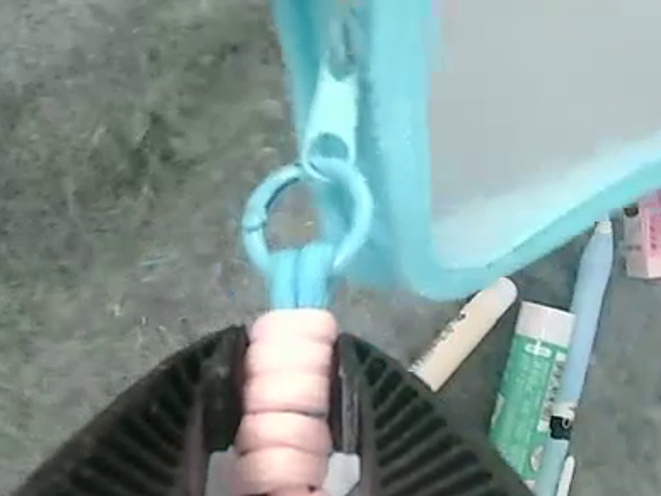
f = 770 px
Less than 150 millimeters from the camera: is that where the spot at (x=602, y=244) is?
no
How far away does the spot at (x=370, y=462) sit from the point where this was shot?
Approximately 103 millimeters.
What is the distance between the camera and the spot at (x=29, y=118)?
252 millimeters.
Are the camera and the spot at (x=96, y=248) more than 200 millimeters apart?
yes
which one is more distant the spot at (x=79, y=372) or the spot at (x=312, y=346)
I think the spot at (x=79, y=372).
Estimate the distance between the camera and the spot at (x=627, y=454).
292 millimeters.
